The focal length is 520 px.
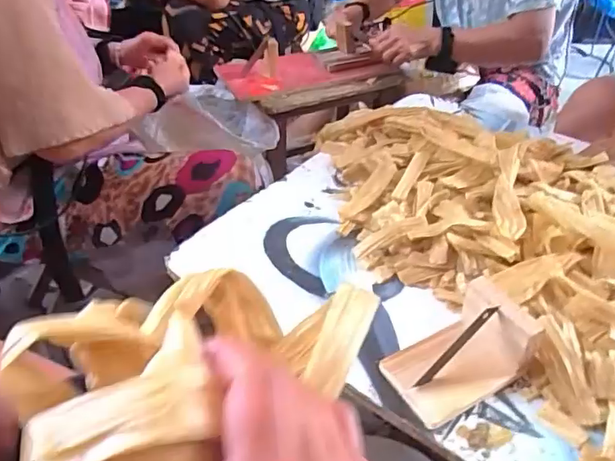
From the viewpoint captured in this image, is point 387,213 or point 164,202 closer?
point 387,213

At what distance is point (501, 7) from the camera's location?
121.0 centimetres

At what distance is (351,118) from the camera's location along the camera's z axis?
0.833m

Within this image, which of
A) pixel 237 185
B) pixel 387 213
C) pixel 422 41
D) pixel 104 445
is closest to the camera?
pixel 104 445

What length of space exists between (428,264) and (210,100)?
87.1 centimetres

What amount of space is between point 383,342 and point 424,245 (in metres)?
0.147

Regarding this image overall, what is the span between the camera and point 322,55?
1243 mm

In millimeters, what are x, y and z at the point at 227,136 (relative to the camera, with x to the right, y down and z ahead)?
(-153, -183, 1011)

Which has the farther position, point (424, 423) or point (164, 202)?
point (164, 202)

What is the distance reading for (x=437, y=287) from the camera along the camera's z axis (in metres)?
0.549

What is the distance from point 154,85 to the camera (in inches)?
34.89

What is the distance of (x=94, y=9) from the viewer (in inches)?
56.54

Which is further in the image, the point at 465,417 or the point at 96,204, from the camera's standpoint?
the point at 96,204

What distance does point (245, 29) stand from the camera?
166.0cm

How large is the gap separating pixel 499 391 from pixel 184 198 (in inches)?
20.43

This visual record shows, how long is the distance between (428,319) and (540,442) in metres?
0.156

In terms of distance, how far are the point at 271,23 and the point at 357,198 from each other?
1.247m

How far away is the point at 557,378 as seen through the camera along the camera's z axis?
437 mm

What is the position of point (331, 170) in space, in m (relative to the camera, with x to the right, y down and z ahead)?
(0.035, -0.086, 0.737)

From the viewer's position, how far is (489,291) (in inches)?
17.99

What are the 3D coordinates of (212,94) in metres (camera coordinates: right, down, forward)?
(-0.217, -0.316, 1.206)

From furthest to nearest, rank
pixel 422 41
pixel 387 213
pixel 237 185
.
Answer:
pixel 422 41
pixel 237 185
pixel 387 213

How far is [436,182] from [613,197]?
0.207 m
